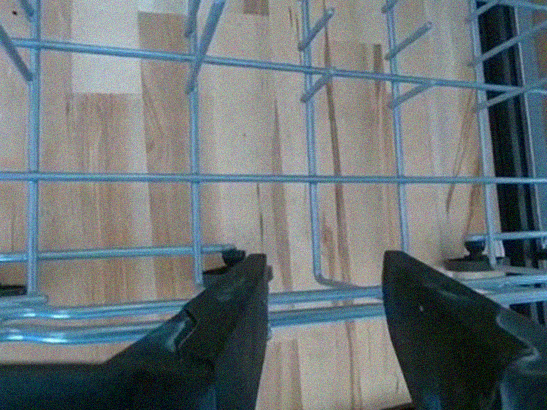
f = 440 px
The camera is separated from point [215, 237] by 281 millimeters.
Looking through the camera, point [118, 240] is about 262 millimeters away.
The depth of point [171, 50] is 280 millimeters.
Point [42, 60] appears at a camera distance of 257 millimeters.
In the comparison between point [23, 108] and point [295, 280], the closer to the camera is point [23, 108].
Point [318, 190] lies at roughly 307 millimeters from the camera.
